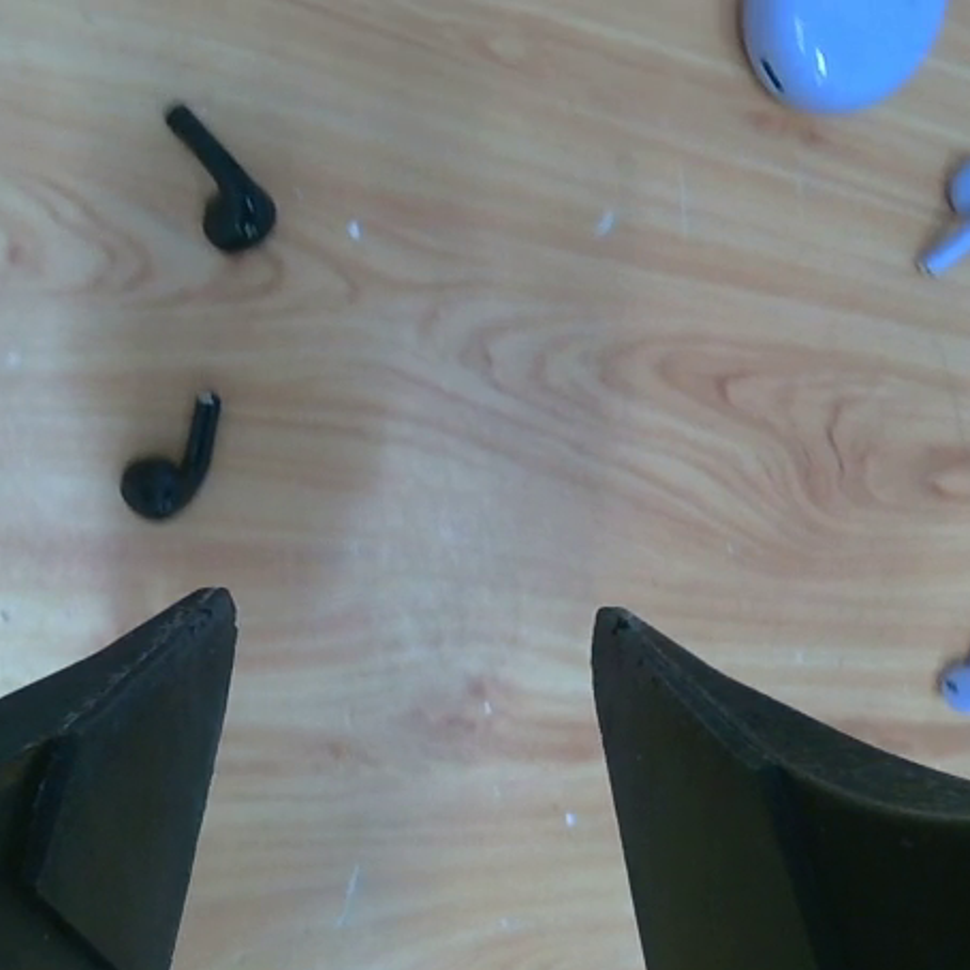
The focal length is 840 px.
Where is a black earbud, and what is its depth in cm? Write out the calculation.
Position in the image: (163, 486)
Endpoints: (131, 510), (216, 425)
Size in pixels = sqrt((216 - 131)^2 + (510 - 425)^2) = 120 px
True size: about 2.8 cm
Depth = focal length * true size / size in pixels = 840 * 2.8 / 120 = 19.6 cm
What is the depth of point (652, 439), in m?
0.231
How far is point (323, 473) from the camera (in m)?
0.209
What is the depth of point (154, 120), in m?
0.179
